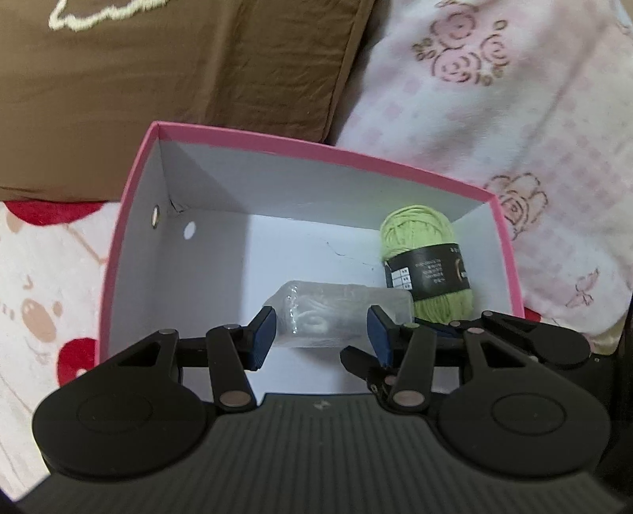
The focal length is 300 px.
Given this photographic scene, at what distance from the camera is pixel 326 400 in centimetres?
6.0

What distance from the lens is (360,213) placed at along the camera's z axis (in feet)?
0.876

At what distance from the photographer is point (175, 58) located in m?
0.148

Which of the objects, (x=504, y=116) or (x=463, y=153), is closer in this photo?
(x=504, y=116)

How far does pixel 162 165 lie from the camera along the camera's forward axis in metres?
0.186

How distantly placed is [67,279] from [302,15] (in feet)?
0.916

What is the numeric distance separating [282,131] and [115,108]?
0.427 feet

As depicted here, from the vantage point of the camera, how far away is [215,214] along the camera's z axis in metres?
0.255

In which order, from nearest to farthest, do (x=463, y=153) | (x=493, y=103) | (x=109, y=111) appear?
(x=109, y=111), (x=493, y=103), (x=463, y=153)

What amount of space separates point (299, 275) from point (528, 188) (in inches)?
9.63

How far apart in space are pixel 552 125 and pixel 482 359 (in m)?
0.243

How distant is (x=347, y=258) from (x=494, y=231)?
14.1 cm

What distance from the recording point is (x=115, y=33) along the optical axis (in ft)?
0.420

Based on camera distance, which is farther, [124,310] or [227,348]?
[124,310]

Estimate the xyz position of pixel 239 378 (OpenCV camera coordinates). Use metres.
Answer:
(-0.021, 0.035, 0.069)

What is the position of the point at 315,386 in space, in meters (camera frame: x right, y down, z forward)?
(-0.004, 0.121, 0.229)

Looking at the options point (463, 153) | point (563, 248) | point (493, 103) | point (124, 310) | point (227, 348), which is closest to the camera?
point (227, 348)

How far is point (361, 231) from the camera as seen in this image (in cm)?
29.6

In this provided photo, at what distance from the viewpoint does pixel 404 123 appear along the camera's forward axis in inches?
8.50

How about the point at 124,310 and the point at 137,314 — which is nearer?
the point at 124,310

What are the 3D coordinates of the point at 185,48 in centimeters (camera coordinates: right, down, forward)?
(-8.7, -12.6, 14.6)

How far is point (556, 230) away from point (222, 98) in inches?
14.12

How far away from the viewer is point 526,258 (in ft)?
0.952
